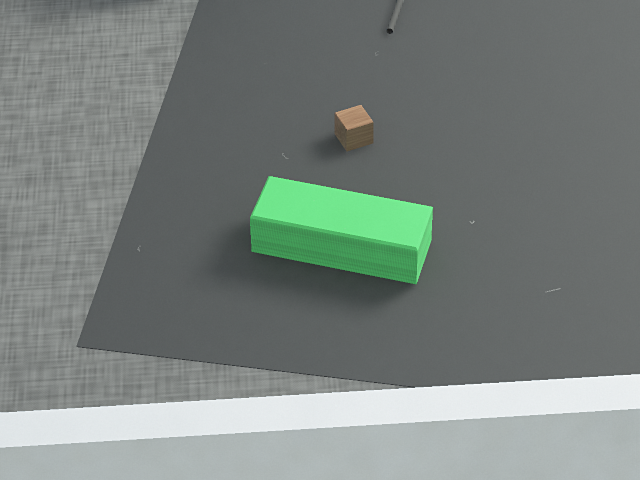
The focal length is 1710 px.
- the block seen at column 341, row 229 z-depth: 109 cm
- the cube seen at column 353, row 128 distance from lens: 118 cm
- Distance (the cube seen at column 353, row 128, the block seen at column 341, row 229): 11 cm
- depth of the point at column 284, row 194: 112 cm
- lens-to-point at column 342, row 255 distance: 110 cm
